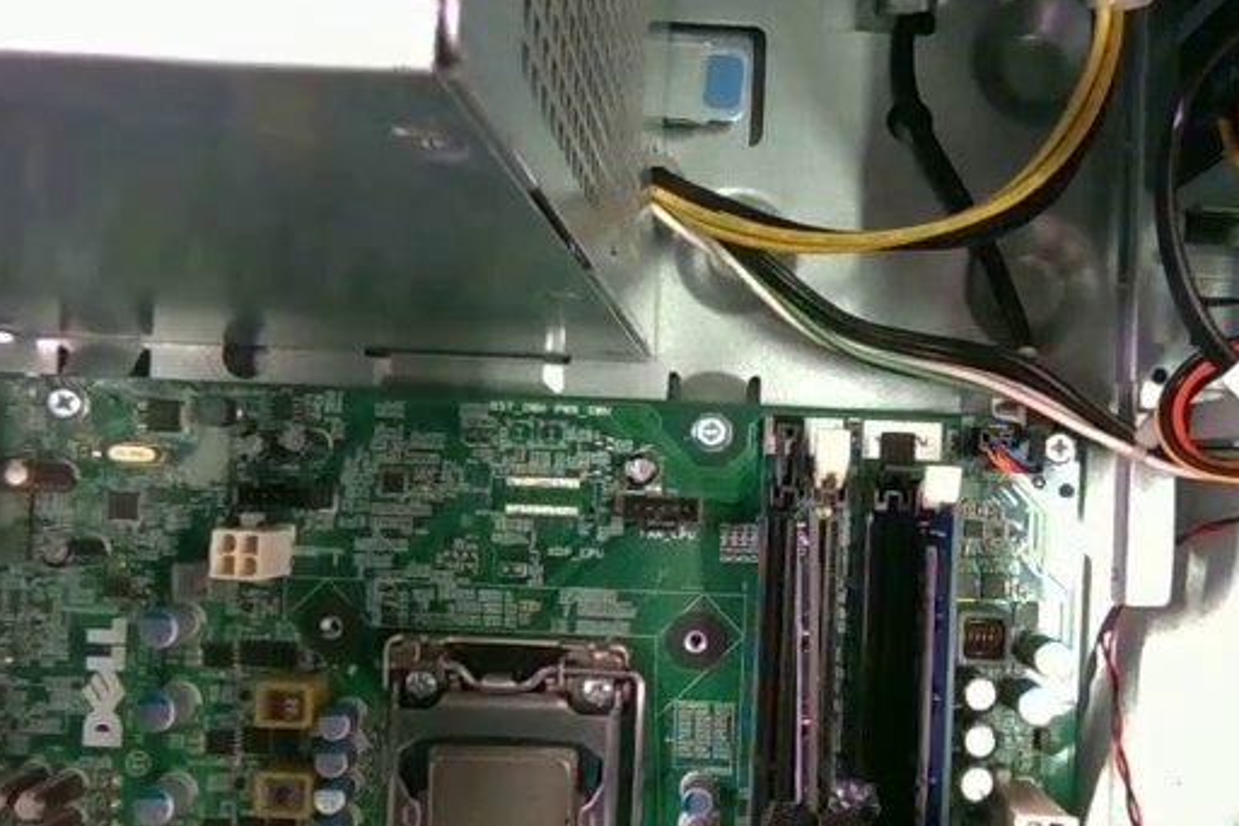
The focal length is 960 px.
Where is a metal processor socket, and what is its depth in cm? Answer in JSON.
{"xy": [503, 812], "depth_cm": 19.2}
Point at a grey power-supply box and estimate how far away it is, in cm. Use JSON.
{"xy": [249, 170], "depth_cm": 7.9}
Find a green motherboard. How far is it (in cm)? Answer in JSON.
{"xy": [544, 508], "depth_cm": 19.8}
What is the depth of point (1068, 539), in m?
0.20
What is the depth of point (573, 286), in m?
0.12
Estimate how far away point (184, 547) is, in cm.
19.6
